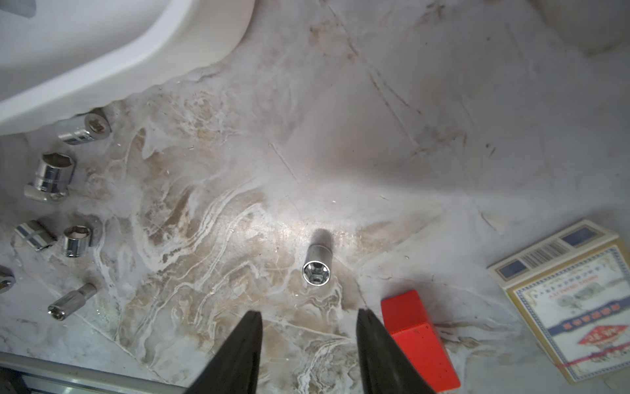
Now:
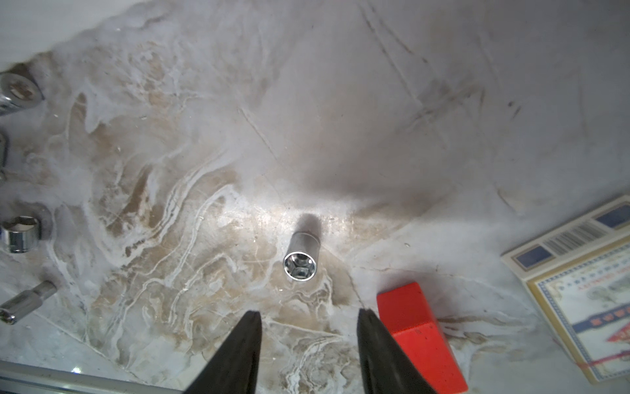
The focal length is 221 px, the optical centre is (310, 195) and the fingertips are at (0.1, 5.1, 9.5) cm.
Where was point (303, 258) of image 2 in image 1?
[319, 267]
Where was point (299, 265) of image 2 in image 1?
[314, 272]
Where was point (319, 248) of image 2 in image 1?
[332, 258]
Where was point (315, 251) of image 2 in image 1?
[328, 261]
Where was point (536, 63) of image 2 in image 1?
[505, 116]
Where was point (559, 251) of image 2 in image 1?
[532, 264]
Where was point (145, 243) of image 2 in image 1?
[181, 251]
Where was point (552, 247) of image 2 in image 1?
[527, 261]
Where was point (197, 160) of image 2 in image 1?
[232, 183]
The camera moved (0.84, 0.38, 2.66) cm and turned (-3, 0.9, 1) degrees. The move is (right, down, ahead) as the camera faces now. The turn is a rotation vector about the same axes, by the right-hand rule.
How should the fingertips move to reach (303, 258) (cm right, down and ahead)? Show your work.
Match in image 1: (319, 267)
Lens distortion: small
Corrected for the turn = (319, 267) rotated by (3, -0.9, -1) degrees = (317, 254)
Parallax in x = 317 − 303 = 14 px
Pixels from centre = 317 − 310 = 7 px
Depth = (focal length × move right − pixels from centre × move ahead) ÷ parallax = (221 × 0.84 − 7 × 2.66) ÷ 14 = (185.64 − 18.62) ÷ 14 = 167.02 ÷ 14 = 11.9 cm
Right of the camera ≈ -0.4 cm
Down from the camera ≈ 3.2 cm
From the fingertips = (right, down, depth) − fingertips = (-0.4, 3.2, 11.9) − (0.1, 5.1, 9.5) = (-0.5, -1.9, 2.4) cm
Would closing now pinch that exact spot? no
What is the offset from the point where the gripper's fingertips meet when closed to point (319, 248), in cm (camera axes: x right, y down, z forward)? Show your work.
Match in image 1: (332, 258)
Lens distortion: small
Corrected for the turn = (332, 258) rotated by (3, -0.9, -1) degrees = (329, 245)
Parallax in x = 329 − 319 = 10 px
Pixels from centre = 329 − 310 = 19 px
Depth = (focal length × move right − pixels from centre × move ahead) ÷ parallax = (221 × 0.84 − 19 × 2.66) ÷ 10 = (185.64 − 50.54) ÷ 10 = 135.1 ÷ 10 = 13.5 cm
Right of the camera ≈ 0.6 cm
Down from the camera ≈ 3.0 cm
From the fingertips = (right, down, depth) − fingertips = (0.6, 3.0, 13.5) − (0.1, 5.1, 9.5) = (0.5, -2.1, 4.0) cm
Would closing now pinch that exact spot? no
